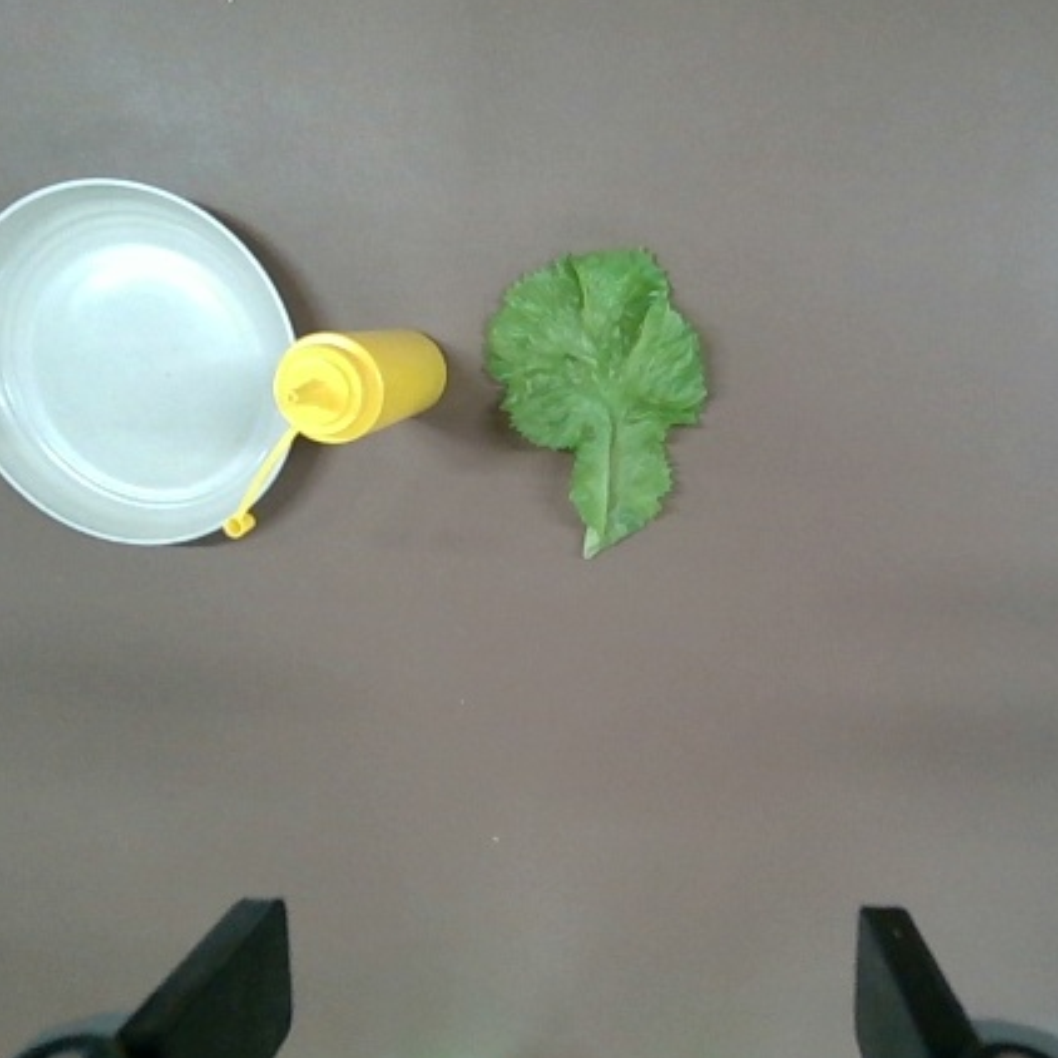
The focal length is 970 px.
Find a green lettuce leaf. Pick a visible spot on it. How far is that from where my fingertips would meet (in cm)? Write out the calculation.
Where the fingertips would meet: at (581, 928), depth ≈ 16.4 cm
Green lettuce leaf: at (597, 364), depth ≈ 53.2 cm
Ahead = object depth − fingertip depth = 53.2 − 16.4 = 36.8 cm
Right of the fingertips ≈ -1.5 cm
Down from the fingertips ≈ -17.5 cm
Total distance = √(ahead² + right² + down²) = √(36.8² + (-1.5)² + (-17.5)²) = 40.8 cm
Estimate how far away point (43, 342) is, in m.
0.549
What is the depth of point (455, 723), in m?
0.608
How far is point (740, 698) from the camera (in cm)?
59.6
